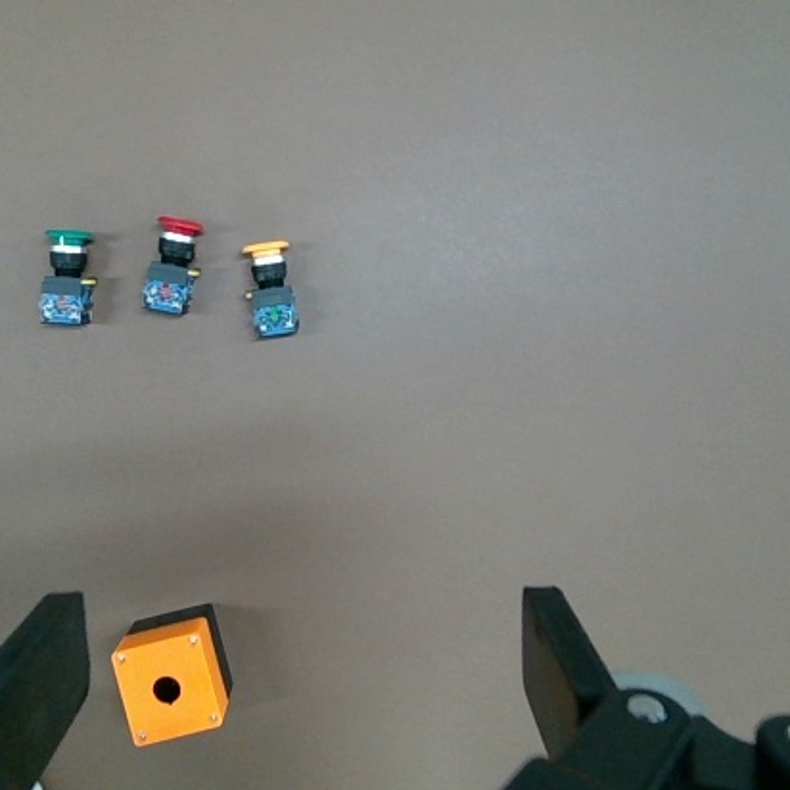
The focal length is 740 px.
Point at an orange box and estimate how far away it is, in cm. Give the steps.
Location: (171, 673)
Endpoints: (157, 616), (187, 735)
Size in the image = sqrt((187 - 157)^2 + (735 - 616)^2) = 123 px
Physical size: about 9.6 cm
Depth = focal length * physical size / size in the image = 740 * 9.6 / 123 = 57.8 cm
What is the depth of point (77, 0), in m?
0.63
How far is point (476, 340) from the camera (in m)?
0.64
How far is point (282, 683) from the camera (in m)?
0.65
